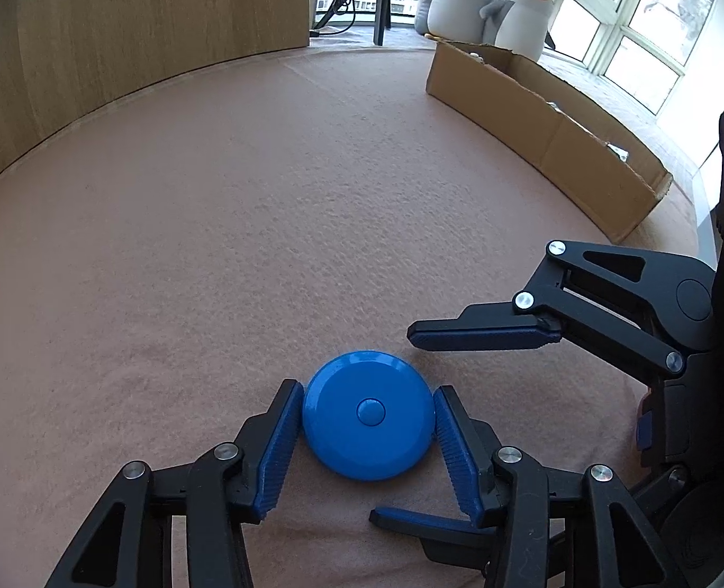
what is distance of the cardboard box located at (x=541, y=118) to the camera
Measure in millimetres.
216 millimeters
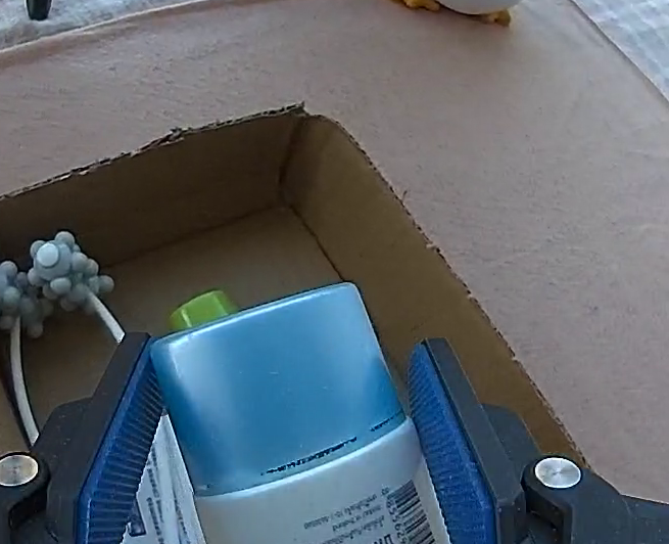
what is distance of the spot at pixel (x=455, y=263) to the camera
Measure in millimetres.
328 millimeters
